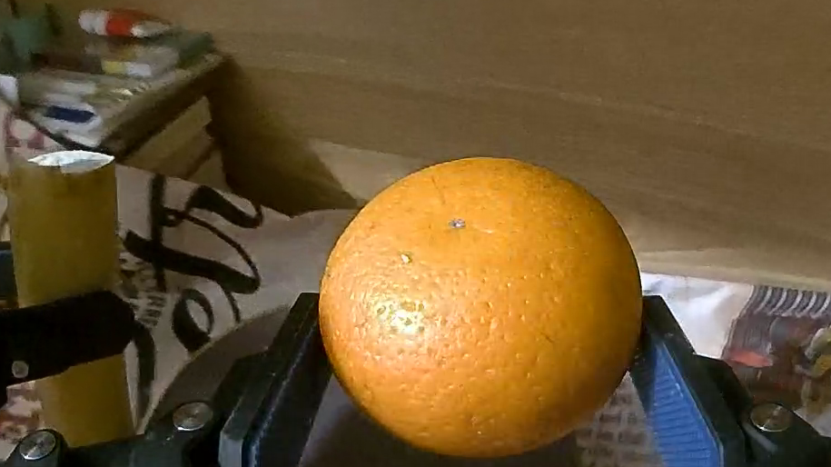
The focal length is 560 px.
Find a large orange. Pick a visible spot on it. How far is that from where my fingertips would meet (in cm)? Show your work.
Where the fingertips would meet: at (482, 323), depth ~ 12.9 cm
Large orange: at (480, 294), depth ~ 8.6 cm
Ahead = object depth - fingertip depth = 8.6 - 12.9 = -4.3 cm
Right of the fingertips ~ -0.1 cm
Down from the fingertips ~ -1.7 cm
Total distance = sqrt(ahead**2 + right**2 + down**2) = sqrt((-4.3)**2 + (-0.1)**2 + (-1.7)**2) = 4.6 cm
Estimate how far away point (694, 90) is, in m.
0.241
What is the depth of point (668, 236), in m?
0.287
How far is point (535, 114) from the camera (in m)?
0.276
